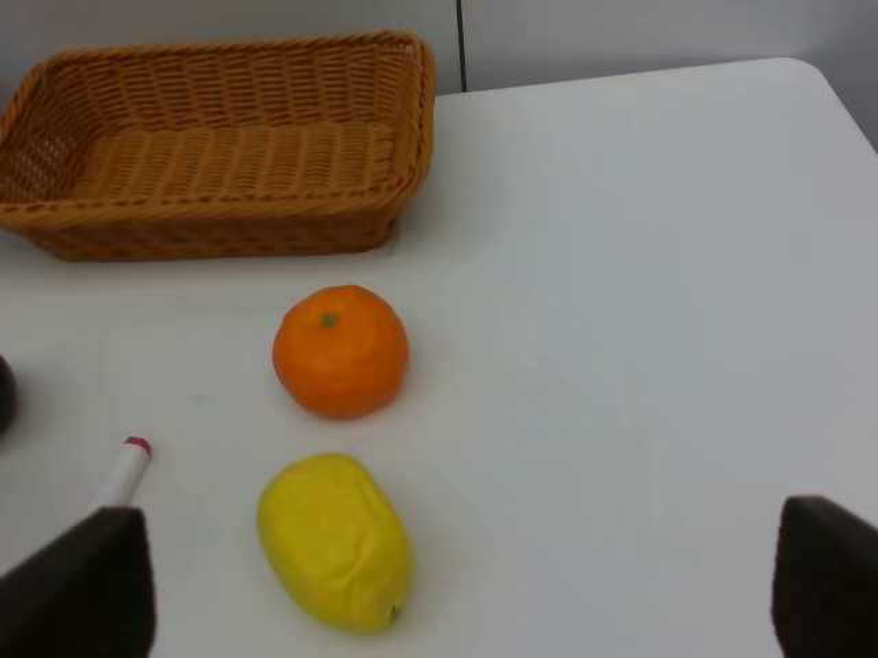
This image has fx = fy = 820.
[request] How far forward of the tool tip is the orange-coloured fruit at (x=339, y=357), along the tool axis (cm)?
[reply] Around 28.1 cm
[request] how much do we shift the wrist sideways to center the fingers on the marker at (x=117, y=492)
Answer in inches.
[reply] Left: 6.5 in
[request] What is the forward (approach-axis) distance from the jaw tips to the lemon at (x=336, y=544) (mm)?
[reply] Around 187 mm
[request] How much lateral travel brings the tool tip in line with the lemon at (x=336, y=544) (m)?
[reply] Left: 0.045 m
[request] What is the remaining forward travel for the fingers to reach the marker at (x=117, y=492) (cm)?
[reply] Around 26.2 cm
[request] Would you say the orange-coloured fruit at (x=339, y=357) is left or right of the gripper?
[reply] Left
